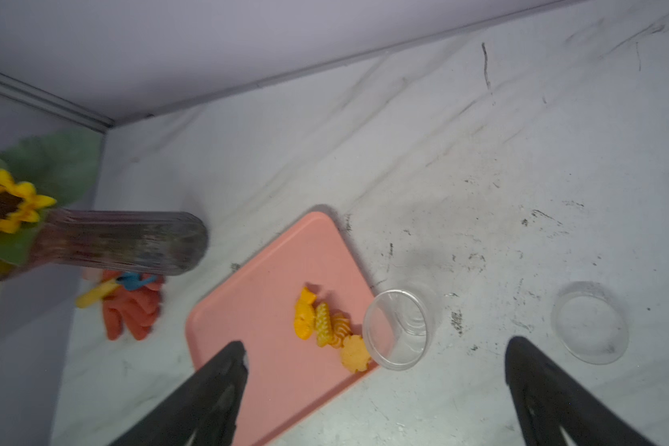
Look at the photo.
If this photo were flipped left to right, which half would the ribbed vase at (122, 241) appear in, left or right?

right

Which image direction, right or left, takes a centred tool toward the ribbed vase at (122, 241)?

left

